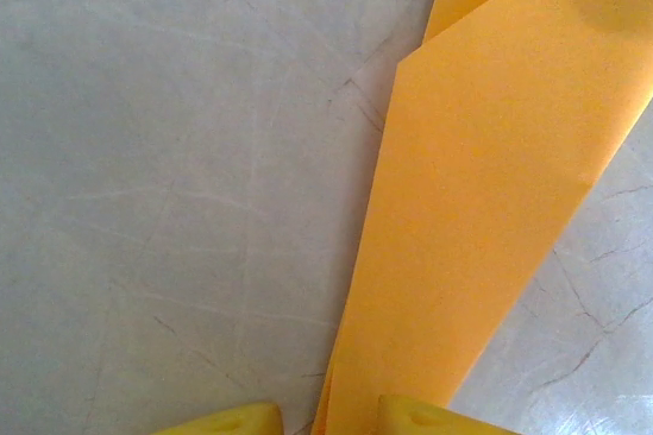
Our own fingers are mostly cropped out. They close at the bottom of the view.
<question>Euclidean distance, fingertips → the paper seen at [493, 195]?</question>
<answer>Approximately 58 millimetres.</answer>
